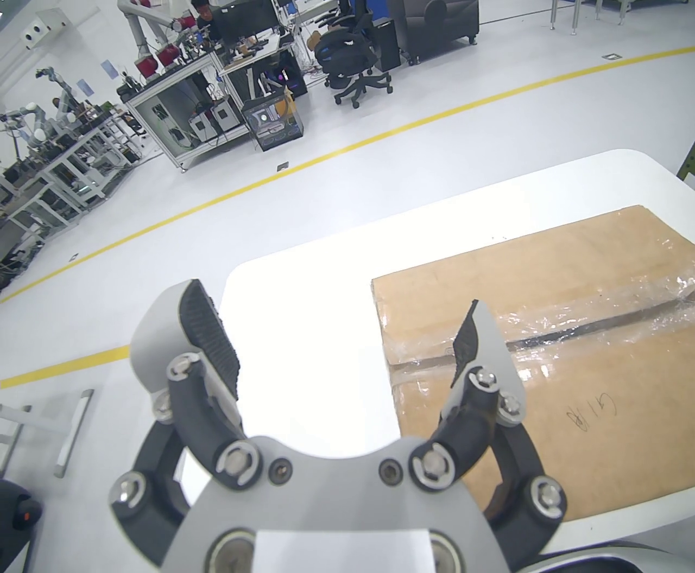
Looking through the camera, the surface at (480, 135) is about 1.67 m away.
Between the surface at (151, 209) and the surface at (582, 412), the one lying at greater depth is the surface at (151, 209).
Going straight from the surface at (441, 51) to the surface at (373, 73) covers 0.81 m.
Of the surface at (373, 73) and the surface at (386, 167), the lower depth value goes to the surface at (386, 167).
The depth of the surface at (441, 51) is 2.74 m.
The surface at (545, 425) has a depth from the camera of 0.18 m.
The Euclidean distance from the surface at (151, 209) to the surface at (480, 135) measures 3.11 m.
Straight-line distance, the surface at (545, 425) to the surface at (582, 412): 0.03 m.
